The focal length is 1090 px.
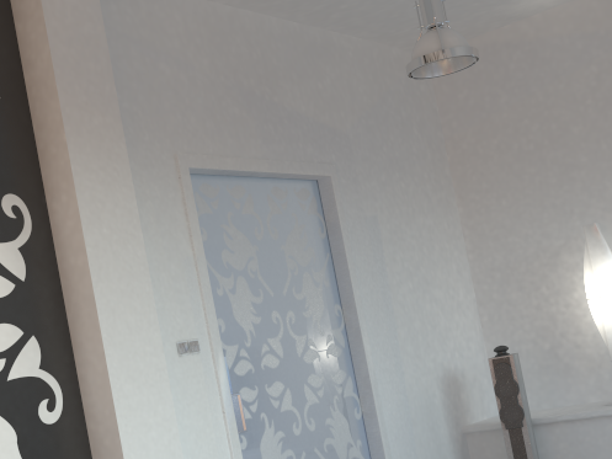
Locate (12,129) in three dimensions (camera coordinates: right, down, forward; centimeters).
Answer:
(-135, -46, 500)

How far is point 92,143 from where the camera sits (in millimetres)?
5125

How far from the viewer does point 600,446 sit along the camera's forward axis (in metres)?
7.41

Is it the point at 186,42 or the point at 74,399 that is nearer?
the point at 74,399

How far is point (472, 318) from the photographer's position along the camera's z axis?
8.43 meters

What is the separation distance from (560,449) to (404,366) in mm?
1226

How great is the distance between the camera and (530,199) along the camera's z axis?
27.3 feet

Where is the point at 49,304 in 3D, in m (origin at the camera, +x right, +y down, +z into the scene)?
(-1.17, 0.34, 4.93)

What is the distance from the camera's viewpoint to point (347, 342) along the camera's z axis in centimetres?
710

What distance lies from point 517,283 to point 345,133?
1911 mm

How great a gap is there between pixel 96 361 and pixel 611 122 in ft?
15.0

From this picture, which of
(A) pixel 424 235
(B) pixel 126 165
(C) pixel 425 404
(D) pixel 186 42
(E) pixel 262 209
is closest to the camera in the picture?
(B) pixel 126 165

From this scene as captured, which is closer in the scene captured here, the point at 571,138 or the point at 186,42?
the point at 186,42

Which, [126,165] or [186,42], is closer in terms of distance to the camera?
[126,165]

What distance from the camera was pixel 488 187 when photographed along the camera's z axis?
8509 mm

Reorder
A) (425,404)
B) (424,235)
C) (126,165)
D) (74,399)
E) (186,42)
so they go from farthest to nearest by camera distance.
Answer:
(424,235), (425,404), (186,42), (126,165), (74,399)

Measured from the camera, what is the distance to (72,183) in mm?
4967

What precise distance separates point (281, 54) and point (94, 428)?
305 centimetres

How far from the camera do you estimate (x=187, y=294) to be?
575 cm

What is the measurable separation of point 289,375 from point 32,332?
6.81 feet

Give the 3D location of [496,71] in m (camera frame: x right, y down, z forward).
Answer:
(1.42, -1.17, 8.48)

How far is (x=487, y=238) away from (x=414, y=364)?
143 centimetres

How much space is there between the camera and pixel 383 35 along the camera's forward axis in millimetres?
7998
